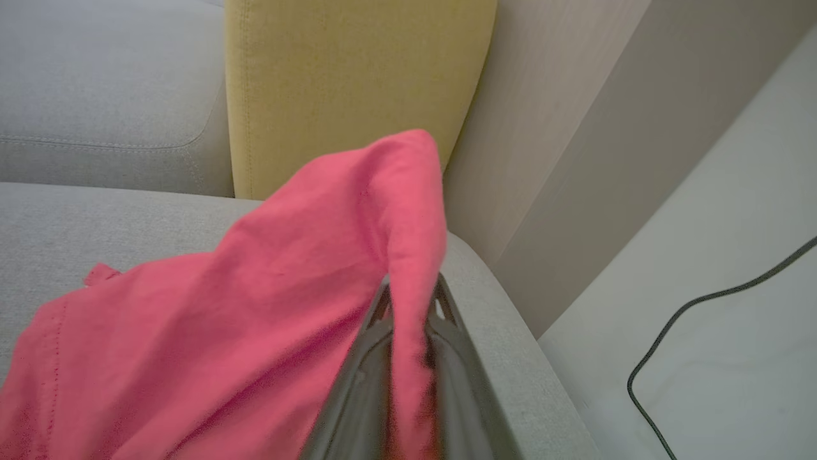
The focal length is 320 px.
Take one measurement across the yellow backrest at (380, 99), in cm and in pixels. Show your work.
Physical size ≈ 29.6 cm
Edges: (228, 99), (470, 99)
Size in pixels = 470 − 228 = 242 px
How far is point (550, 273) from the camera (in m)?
0.453
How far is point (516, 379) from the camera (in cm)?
24.1
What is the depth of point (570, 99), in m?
0.312
